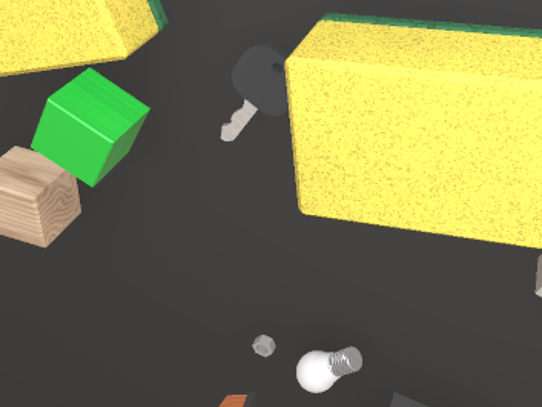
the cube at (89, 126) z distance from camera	26 cm
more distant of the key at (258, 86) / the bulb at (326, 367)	the bulb
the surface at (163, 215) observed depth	32 cm
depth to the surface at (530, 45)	20 cm
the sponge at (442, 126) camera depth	19 cm
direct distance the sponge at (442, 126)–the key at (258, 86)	8 cm
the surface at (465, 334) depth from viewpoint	30 cm
